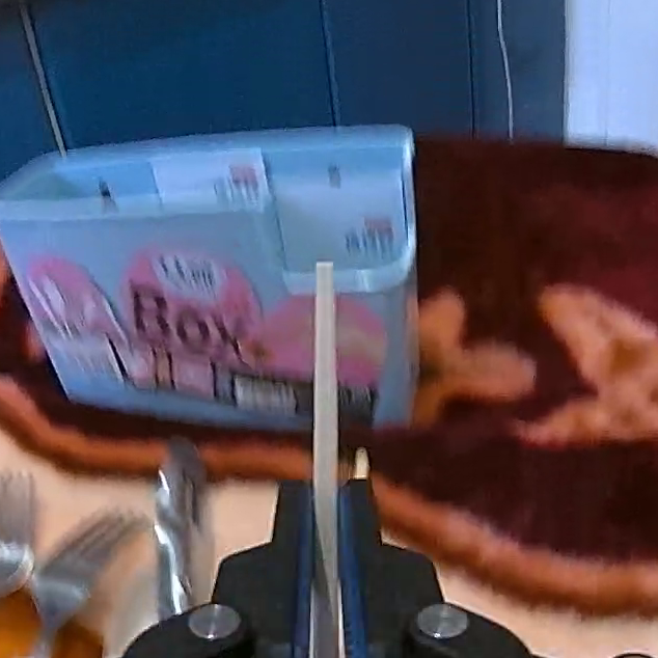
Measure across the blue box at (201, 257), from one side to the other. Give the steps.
True size ≈ 13.2 cm
Opposite edges: (197, 137), (207, 421)
Size in the image = √((207 − 197)² + (421 − 137)²) = 284 px
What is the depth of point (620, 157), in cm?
45.2
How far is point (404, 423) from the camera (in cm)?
27.8
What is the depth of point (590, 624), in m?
0.18
